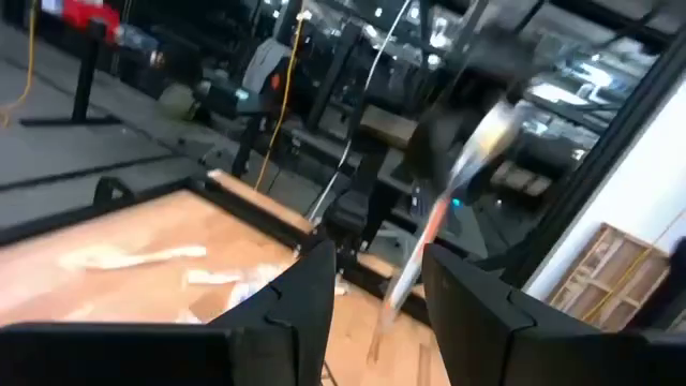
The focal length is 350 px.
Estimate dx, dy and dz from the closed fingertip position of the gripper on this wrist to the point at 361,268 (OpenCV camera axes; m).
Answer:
(0.027, 0.153, 0.722)

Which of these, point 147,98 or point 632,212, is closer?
point 632,212

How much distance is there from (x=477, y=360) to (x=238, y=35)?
3808 mm

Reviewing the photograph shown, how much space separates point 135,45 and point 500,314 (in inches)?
107.16

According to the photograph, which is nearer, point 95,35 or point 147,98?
point 95,35

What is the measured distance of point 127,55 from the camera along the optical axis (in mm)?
2060

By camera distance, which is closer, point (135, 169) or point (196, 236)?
point (196, 236)

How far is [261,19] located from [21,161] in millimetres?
2247

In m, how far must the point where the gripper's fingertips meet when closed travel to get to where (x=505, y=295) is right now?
0.045

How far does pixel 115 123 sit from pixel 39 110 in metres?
0.502

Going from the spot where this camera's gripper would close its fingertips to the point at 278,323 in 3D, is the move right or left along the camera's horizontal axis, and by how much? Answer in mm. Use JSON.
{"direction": "left", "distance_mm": 22}

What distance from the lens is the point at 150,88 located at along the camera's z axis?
361.0 centimetres

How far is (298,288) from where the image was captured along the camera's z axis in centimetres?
7.2

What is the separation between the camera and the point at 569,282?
3.269 meters

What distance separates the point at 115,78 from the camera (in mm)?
3718

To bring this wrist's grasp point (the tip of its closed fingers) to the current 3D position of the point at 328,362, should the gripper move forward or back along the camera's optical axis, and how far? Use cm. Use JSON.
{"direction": "forward", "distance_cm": 44.0}

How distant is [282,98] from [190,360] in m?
3.162

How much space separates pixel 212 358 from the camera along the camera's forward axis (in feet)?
0.118

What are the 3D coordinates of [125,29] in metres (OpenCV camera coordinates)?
(-1.566, -1.187, 2.437)

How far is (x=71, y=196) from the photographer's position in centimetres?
191.8

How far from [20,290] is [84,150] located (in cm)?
245.4

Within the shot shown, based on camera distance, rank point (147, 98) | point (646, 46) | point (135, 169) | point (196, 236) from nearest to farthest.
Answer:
1. point (196, 236)
2. point (135, 169)
3. point (646, 46)
4. point (147, 98)

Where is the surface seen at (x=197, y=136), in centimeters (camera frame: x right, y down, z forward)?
(-147.1, -59.2, 342.0)

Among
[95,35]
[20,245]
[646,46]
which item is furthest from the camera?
[646,46]

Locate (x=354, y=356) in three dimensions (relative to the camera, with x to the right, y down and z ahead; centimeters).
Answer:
(1.3, 27.3, 58.9)

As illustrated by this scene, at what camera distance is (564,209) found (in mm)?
633

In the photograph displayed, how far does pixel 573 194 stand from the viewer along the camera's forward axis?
0.623m
